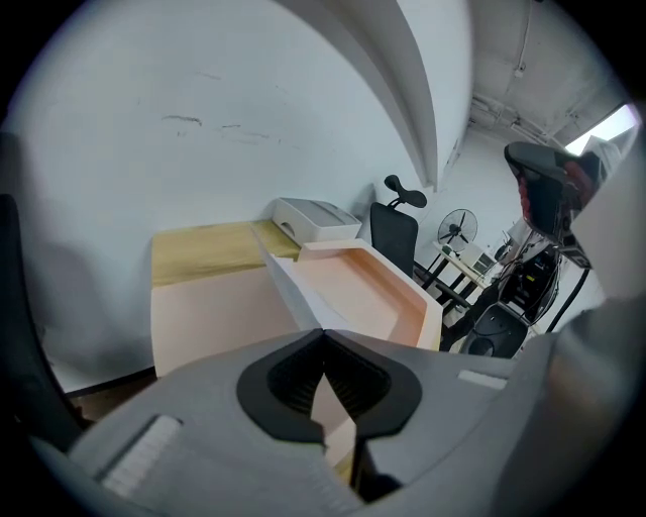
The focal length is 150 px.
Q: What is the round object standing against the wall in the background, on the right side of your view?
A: It is a fan.
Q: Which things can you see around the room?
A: A pink box, a table, office chairs, a fan, a white machine and a wall
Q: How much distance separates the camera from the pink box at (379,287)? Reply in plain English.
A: The photo places the pink box at (379,287) at a depth of 40.4 centimetres.
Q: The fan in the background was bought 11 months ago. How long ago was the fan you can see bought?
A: 11 months ago
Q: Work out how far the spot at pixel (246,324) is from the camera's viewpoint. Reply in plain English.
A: The depth of the spot at pixel (246,324) is 20.2 centimetres.
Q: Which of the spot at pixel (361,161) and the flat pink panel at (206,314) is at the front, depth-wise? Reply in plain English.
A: In the depth comparison of the spot at pixel (361,161) and the flat pink panel at (206,314), the closer one is the flat pink panel at (206,314).
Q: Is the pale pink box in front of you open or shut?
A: Open
